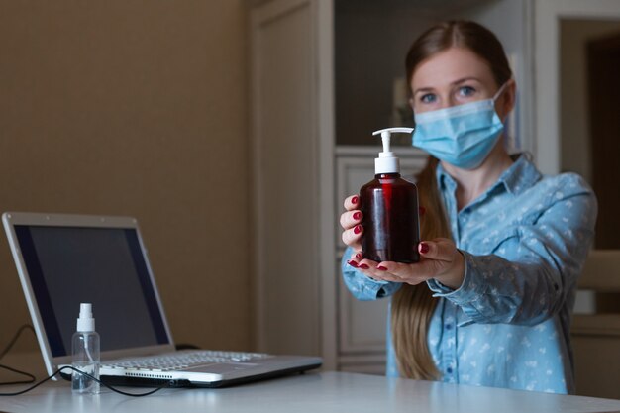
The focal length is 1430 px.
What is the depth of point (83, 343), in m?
2.040
